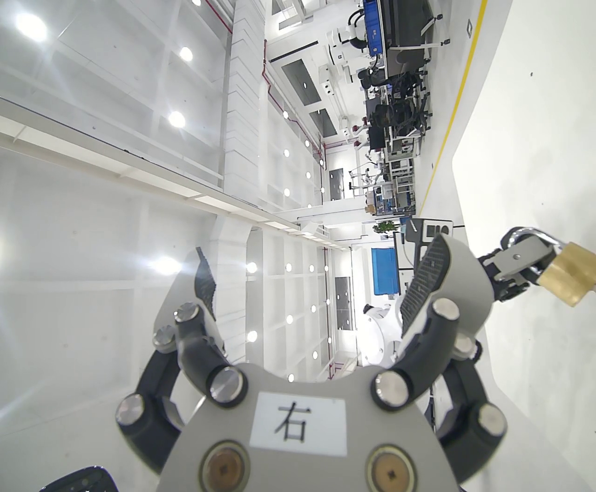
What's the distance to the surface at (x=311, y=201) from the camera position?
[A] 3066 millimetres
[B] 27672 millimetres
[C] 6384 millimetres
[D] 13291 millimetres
[C]
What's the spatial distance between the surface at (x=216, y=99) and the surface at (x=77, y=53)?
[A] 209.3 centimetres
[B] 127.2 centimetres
[A]
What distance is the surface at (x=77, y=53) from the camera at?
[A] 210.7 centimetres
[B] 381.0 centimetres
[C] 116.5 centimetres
[A]
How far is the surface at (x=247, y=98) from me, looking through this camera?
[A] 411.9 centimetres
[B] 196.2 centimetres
[A]
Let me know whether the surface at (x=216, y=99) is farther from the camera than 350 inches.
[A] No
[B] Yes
[A]
